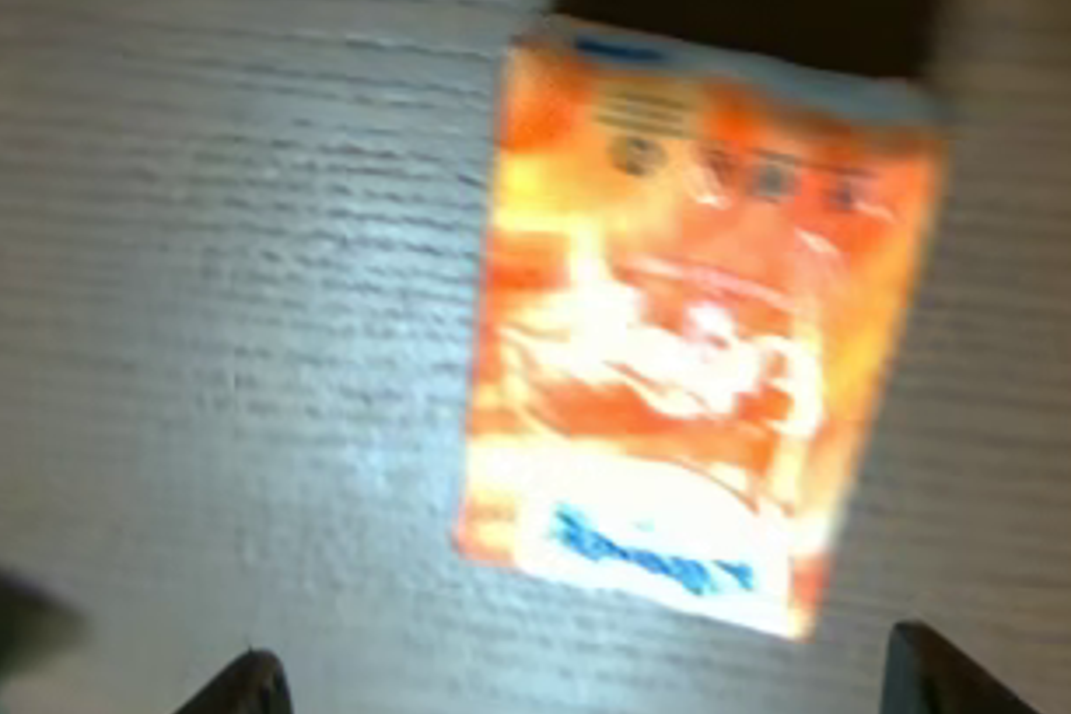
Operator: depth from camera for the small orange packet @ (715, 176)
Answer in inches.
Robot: 5
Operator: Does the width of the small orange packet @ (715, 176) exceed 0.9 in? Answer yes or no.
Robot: yes
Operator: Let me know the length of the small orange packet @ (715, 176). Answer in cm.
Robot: 7
